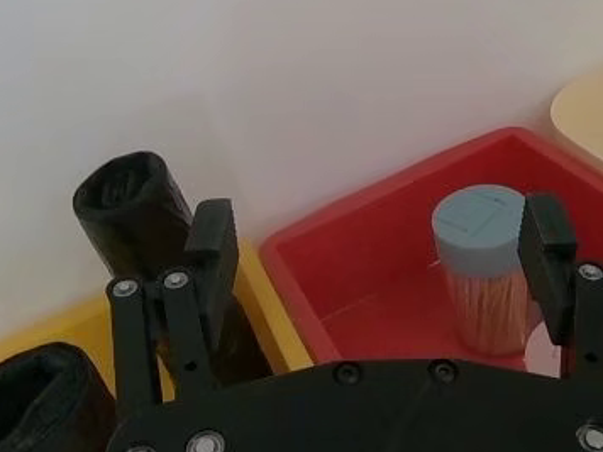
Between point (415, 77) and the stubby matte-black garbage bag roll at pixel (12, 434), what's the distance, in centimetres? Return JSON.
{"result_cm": 27.6}
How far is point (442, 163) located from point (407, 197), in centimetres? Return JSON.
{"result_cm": 3.2}
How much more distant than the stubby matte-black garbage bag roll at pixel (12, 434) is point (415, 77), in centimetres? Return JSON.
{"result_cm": 18.8}
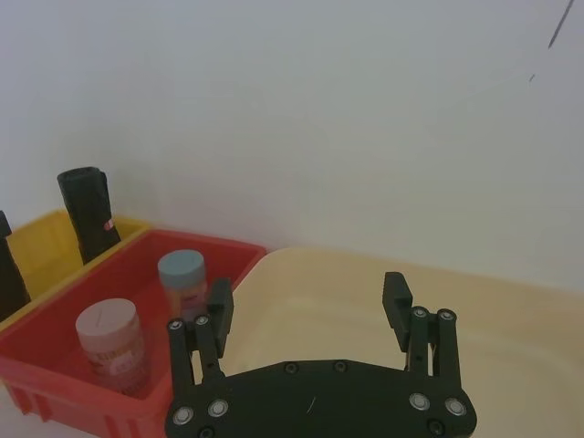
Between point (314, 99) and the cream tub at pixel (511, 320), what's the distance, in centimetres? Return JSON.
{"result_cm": 31.5}
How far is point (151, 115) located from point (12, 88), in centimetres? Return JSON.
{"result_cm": 22.9}
